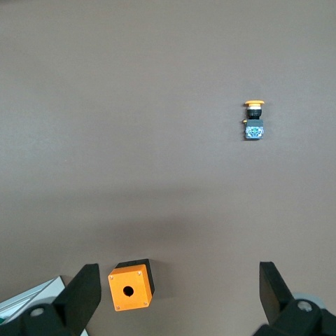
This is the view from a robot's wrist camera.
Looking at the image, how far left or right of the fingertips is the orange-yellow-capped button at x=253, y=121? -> 12.7 cm right
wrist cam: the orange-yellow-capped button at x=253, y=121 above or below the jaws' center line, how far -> 11.0 cm up
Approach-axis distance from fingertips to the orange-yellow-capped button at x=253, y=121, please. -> 39.3 cm
